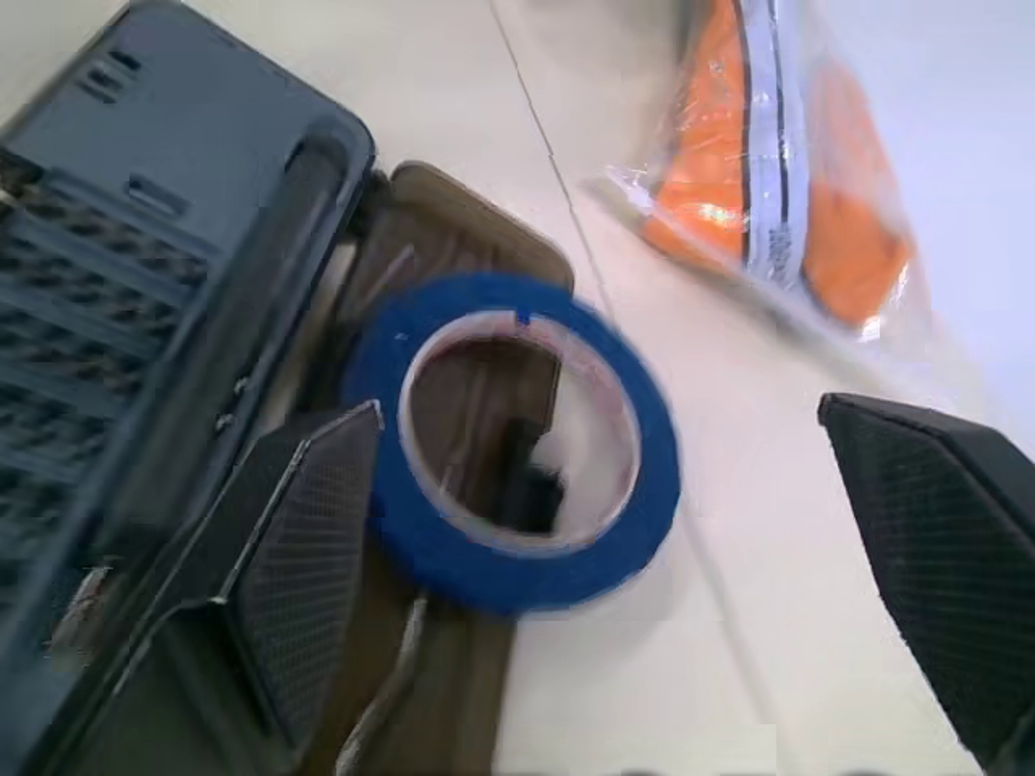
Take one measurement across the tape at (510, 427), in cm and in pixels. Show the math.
Actual span: about 11.2 cm
Edges: (471, 274), (558, 609)
Apparent span = sqrt((558 - 471)^2 + (609 - 274)^2) = 346 px
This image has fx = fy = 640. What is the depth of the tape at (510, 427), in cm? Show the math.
Depth = focal length * actual span / apparent span = 640 * 11.2 / 346 = 20.7 cm
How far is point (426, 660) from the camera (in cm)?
17.2
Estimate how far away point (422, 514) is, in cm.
17.0
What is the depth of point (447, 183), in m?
0.258
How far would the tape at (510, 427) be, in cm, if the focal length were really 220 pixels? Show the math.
Depth = focal length * actual span / apparent span = 220 * 11.2 / 346 = 7.1 cm
